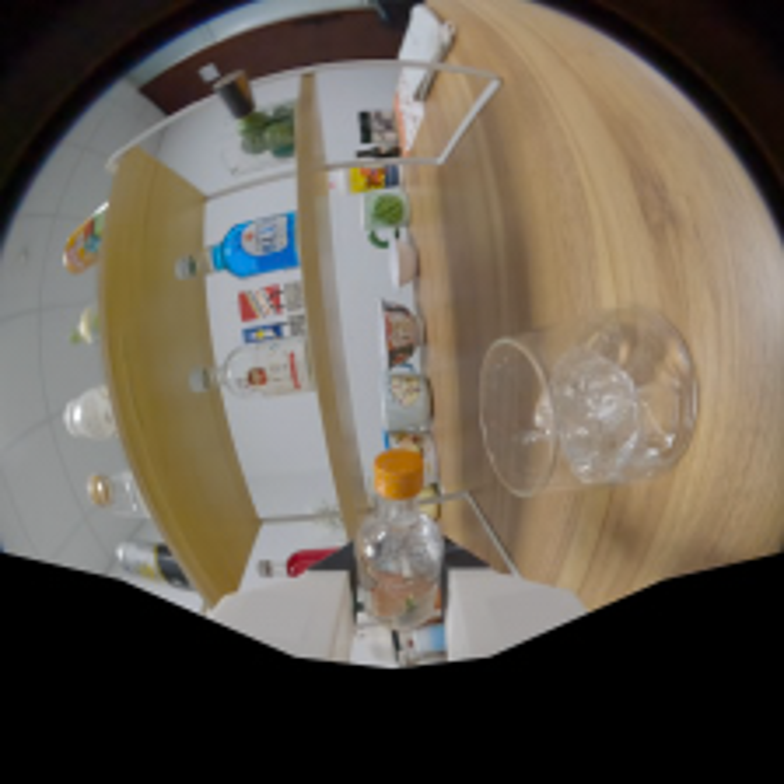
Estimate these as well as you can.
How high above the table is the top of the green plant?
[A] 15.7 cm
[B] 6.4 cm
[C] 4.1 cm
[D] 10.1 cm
[B]
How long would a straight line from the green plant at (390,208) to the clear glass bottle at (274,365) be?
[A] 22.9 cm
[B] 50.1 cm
[B]
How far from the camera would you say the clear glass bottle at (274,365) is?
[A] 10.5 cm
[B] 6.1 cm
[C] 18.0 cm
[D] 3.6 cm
[C]
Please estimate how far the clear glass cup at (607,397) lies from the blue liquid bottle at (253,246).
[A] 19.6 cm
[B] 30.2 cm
[A]
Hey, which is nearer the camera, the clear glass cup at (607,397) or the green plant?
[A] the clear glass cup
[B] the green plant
[A]
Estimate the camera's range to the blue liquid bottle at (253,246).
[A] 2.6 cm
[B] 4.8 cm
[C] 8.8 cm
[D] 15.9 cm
[D]
